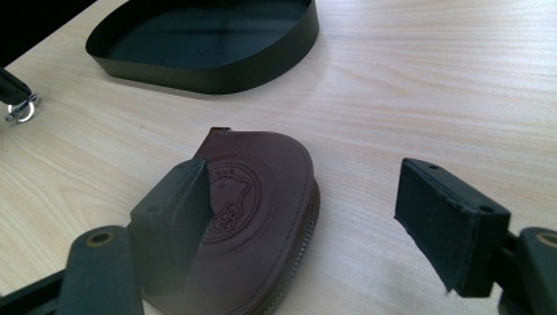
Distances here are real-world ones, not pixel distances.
The distance from pixel 86,106 to pixel 171,251 is 31.3 centimetres.
The distance from pixel 398,159 to pixel 442,272 is 10.1 centimetres.
The distance from pixel 95,147 to pixel 86,29 is 31.4 centimetres.
